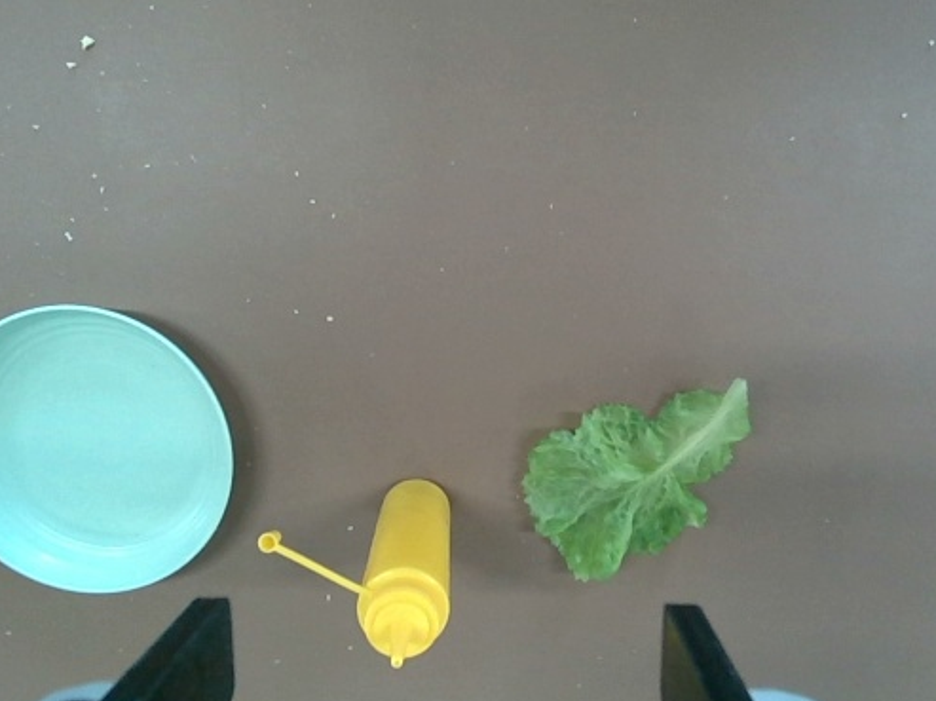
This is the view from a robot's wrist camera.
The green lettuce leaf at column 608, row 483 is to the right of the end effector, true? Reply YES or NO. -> YES
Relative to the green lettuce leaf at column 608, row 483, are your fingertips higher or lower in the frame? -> In the frame, the fingertips appear lower than the green lettuce leaf at column 608, row 483.
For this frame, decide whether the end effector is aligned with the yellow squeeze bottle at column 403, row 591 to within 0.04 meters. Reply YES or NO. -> NO
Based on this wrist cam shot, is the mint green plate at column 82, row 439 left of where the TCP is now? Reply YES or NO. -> YES
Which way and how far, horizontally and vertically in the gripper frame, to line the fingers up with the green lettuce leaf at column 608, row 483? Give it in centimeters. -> The alignment correction needed for the green lettuce leaf at column 608, row 483 in the gripper's frame is 8.5 centimeters right and 6.6 centimeters down.
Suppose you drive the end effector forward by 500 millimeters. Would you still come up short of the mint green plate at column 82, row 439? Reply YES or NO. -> NO
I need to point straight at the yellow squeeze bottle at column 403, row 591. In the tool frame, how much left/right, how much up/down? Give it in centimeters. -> The gripper should go 3.7 centimeters left and 8.3 centimeters down.
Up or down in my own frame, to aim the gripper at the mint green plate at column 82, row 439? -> In gripper coordinates, the vertical direction toward the mint green plate at column 82, row 439 is down.
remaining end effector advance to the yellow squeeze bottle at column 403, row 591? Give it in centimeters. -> 19.6 centimeters or so.
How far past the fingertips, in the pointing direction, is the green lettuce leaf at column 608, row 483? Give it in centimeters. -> Around 32.3 centimeters to go.
